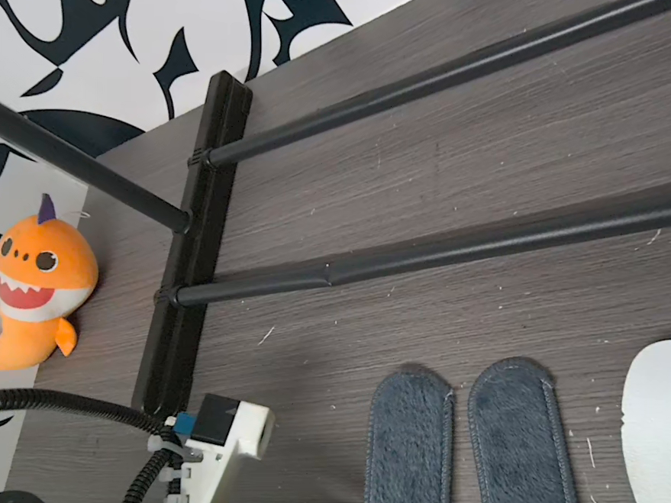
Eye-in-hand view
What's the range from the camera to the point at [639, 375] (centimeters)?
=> 26.2 cm
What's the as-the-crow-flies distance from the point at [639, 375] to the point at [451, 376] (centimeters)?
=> 13.1 cm
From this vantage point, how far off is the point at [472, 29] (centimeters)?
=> 48.6 cm
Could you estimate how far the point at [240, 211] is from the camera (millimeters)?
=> 605 mm
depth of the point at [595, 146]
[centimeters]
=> 35.6 cm
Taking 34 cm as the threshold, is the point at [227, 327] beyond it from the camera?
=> Yes
